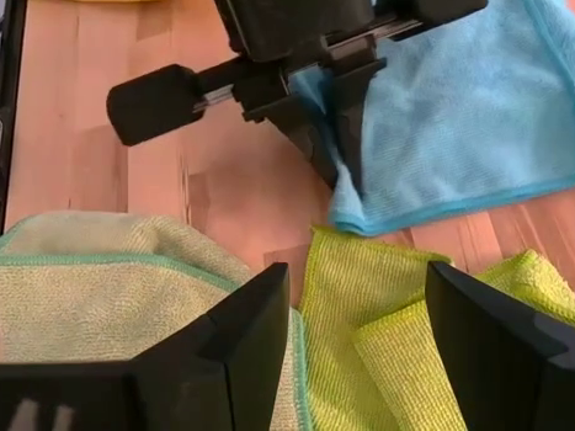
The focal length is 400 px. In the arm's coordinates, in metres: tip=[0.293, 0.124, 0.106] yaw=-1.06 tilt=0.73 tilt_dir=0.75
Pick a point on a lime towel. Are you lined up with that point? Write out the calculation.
Lime towel: at (404, 320)
Going straight down, the gripper lands at: (385, 312)
Error right in the picture ≈ 0.009 m
Error up in the picture ≈ -0.004 m
Picture right, in the arm's axes = (cos(yaw), sin(yaw)) = (cos(-1.06), sin(-1.06)) = (0.489, -0.872)
Picture up, in the arm's axes = (-sin(yaw), cos(yaw)) = (0.872, 0.489)
Move = error right × picture right + error up × picture up = 0.009 × (0.489, -0.872) + (-0.004) × (0.872, 0.489) = (0.001, -0.010) m
Target = tip + move = (0.293, 0.124) + (0.001, -0.010) = (0.294, 0.114) m
Distance to move = √(0.001² + (-0.010)²) = 0.010 m
Lined up (within 0.02 m)? 0.010 < 0.02, so yes
